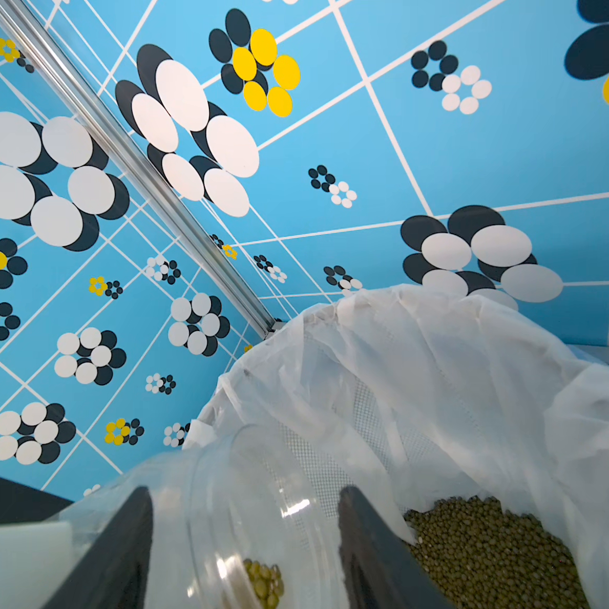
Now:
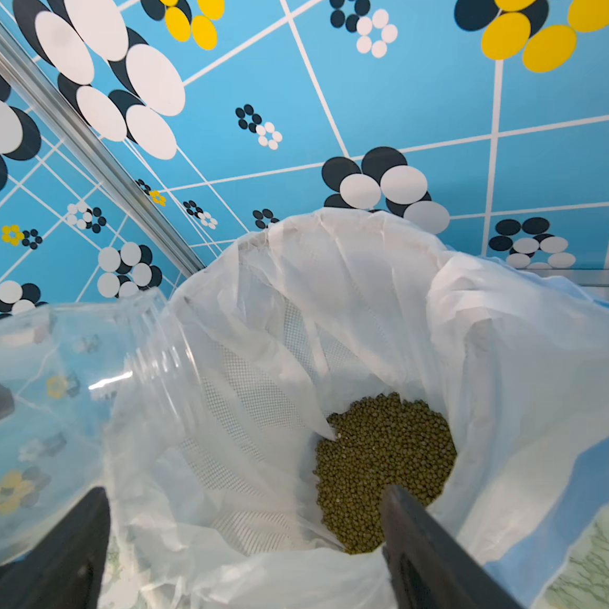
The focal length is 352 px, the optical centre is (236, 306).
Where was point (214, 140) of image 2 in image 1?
[286, 199]
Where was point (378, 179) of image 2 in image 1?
[468, 239]
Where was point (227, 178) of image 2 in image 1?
[298, 235]
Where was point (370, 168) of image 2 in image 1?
[458, 227]
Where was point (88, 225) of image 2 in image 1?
[164, 277]
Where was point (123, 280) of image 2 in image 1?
[192, 330]
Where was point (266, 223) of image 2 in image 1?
[338, 280]
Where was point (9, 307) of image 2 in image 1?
[89, 352]
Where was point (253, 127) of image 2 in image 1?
[326, 187]
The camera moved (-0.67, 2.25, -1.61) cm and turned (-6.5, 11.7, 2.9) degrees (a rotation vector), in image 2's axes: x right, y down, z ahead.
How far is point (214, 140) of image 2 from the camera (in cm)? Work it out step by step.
Match in image 1: (286, 199)
Lens distortion: small, but non-square pixels can throw off triangulation
Estimated depth ≈ 51.2 cm
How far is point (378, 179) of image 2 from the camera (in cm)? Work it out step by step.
Match in image 1: (468, 239)
Lens distortion: small, but non-square pixels can throw off triangulation
Estimated depth ≈ 45.3 cm
